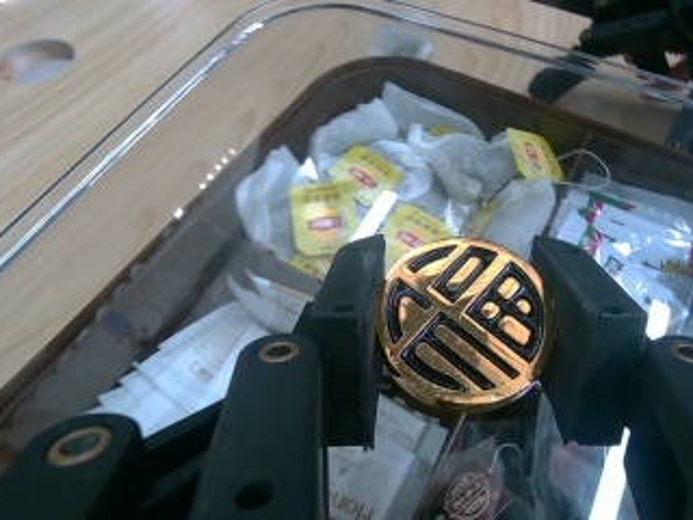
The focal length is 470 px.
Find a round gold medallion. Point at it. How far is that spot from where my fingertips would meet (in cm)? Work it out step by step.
Where the fingertips would meet: at (453, 291), depth ≈ 11.4 cm
Round gold medallion: at (466, 336), depth ≈ 9.2 cm
Forward = object depth - fingertip depth = 9.2 - 11.4 = -2.2 cm
Right of the fingertips ≈ 0.1 cm
Down from the fingertips ≈ 0.7 cm
Distance = √(forward² + right² + down²) = √((-2.2)² + 0.1² + 0.7²) = 2.3 cm
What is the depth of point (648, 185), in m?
0.220
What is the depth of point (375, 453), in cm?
16.5
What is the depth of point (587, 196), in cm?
22.2
